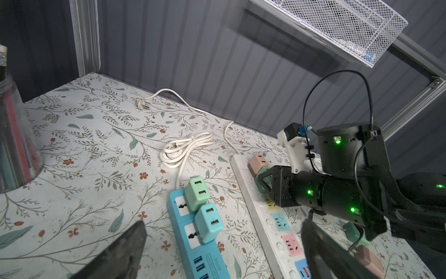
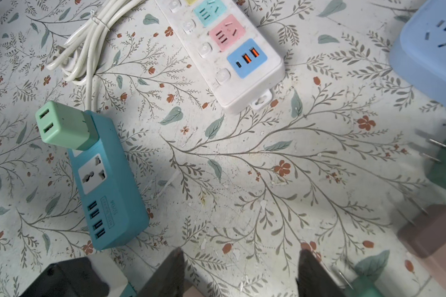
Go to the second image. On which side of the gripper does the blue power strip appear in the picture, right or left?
left
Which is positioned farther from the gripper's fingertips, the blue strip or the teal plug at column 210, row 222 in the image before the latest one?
blue strip
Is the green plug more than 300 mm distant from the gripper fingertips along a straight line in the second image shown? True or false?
False.
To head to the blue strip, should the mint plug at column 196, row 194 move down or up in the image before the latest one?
down
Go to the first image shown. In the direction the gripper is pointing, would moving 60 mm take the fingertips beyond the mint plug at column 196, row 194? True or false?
False.
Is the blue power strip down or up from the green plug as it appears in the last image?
down
